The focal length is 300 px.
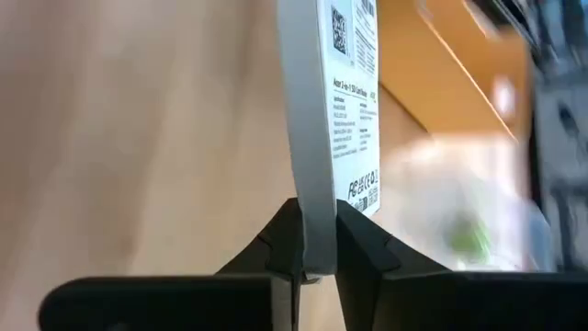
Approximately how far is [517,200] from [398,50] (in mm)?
363

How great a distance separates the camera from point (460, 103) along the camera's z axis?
268mm

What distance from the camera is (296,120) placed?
0.08 metres

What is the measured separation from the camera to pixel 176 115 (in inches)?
6.47

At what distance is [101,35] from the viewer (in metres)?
0.15

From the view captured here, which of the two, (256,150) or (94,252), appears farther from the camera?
(256,150)

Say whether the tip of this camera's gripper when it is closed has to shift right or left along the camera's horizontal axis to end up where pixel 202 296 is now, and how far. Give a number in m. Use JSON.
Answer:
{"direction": "left", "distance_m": 0.021}

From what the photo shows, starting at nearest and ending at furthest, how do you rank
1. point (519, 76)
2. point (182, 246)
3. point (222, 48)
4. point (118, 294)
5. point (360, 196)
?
1. point (118, 294)
2. point (360, 196)
3. point (182, 246)
4. point (222, 48)
5. point (519, 76)

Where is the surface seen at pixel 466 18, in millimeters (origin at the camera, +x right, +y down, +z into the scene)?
(199, -168, 337)

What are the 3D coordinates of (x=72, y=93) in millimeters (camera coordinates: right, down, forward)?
(-102, -34, 137)

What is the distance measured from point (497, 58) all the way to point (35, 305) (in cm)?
43.9

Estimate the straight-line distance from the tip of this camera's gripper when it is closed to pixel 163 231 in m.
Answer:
0.09

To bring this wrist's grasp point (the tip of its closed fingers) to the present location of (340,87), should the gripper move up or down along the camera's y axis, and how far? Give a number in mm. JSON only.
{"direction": "up", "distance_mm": 46}

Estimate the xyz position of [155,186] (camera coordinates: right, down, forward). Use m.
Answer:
(-0.071, 0.010, 0.154)

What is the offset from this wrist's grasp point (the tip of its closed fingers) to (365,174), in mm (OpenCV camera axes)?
(22, -15, 26)

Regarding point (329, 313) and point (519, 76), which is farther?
point (519, 76)

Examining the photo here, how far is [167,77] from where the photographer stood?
0.536 ft

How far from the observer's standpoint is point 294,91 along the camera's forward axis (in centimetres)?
8.2

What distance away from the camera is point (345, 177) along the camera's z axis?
108mm

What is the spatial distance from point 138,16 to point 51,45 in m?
0.04

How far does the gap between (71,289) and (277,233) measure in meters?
0.05

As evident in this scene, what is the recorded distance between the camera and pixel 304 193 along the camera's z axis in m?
0.09

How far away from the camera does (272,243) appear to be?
0.234ft

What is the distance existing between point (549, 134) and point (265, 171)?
0.59 metres

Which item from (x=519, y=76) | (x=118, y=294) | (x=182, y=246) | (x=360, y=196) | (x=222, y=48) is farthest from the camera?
(x=519, y=76)

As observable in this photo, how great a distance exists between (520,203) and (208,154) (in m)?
0.49

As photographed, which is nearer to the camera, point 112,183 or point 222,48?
point 112,183
